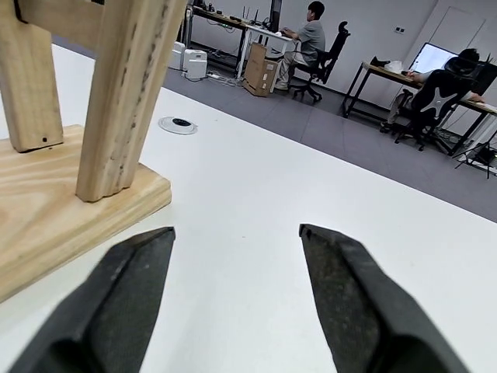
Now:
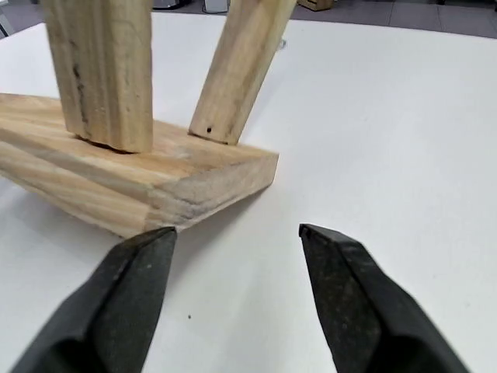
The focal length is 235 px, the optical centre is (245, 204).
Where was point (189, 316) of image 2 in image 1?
out of view
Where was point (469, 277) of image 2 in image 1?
out of view
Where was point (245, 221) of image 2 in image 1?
out of view
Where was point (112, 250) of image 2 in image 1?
on the gripper
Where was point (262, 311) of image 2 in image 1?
out of view
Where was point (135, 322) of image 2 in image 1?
on the gripper
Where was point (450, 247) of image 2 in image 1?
out of view
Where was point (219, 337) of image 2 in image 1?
out of view
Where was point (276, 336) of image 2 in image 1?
out of view
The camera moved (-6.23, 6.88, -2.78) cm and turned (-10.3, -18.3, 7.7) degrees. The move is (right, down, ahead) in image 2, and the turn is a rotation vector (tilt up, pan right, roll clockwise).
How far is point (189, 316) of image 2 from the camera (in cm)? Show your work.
In image 1: out of view, so can't triangulate
Depth by eye ≈ 14.4 cm
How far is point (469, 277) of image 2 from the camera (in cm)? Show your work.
In image 1: out of view, so can't triangulate
Depth by eye ≈ 13.7 cm
